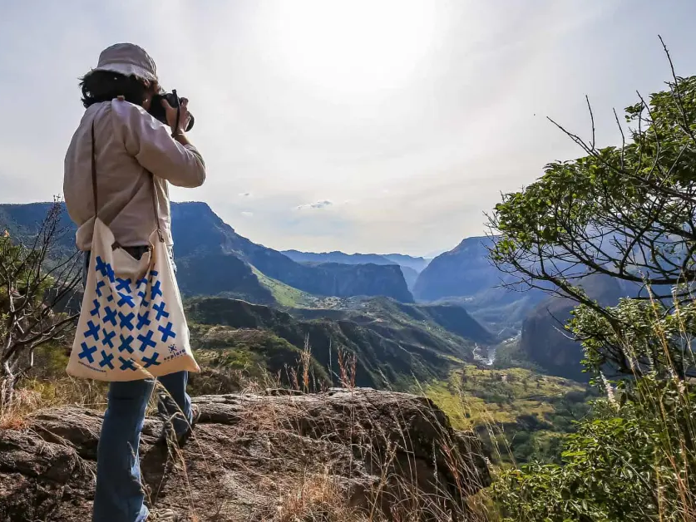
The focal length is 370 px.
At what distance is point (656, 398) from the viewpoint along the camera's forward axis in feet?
7.98

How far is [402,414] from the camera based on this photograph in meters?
4.55

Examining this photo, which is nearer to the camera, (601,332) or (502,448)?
(502,448)

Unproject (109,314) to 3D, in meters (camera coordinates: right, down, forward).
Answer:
(-0.98, 0.22, 1.39)

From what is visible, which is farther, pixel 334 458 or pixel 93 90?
pixel 334 458

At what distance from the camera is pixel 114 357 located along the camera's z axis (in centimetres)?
138

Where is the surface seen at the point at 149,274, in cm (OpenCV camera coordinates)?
(-88, 6, 152)

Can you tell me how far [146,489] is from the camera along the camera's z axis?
230cm

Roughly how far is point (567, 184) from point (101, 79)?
6.88 metres

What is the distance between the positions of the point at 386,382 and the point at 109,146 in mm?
3315

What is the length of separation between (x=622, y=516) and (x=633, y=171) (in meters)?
2.91

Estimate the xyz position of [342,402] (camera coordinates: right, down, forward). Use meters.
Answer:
(-0.12, 1.68, 4.48)

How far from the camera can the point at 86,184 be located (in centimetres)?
156

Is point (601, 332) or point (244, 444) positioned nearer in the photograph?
point (244, 444)

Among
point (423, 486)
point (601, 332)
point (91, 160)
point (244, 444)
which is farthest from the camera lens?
point (601, 332)

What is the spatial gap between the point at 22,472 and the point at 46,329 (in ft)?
22.0

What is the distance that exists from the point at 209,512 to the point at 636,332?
10.2 ft

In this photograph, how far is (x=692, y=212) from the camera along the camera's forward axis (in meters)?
4.24

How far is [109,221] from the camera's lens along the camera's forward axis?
1.58 metres

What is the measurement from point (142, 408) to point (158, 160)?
3.92ft

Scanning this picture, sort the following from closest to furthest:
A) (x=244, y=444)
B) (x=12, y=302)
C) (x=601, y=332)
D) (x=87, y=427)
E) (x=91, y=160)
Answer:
1. (x=91, y=160)
2. (x=87, y=427)
3. (x=244, y=444)
4. (x=12, y=302)
5. (x=601, y=332)

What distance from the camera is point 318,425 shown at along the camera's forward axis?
401 centimetres

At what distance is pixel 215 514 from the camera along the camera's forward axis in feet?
7.79
